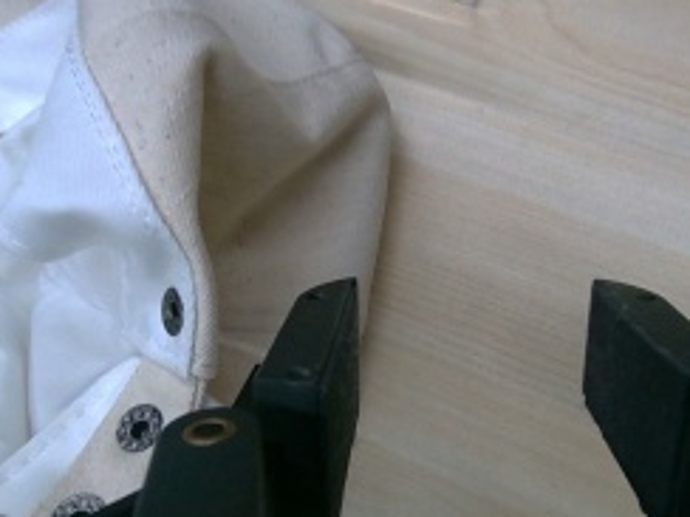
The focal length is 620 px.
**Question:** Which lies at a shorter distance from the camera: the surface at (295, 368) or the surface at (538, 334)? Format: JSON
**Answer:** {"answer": "surface at (295, 368)"}

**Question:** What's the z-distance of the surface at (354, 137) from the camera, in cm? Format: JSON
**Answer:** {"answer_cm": 17.2}

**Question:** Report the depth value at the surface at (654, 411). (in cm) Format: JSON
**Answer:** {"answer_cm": 7.3}

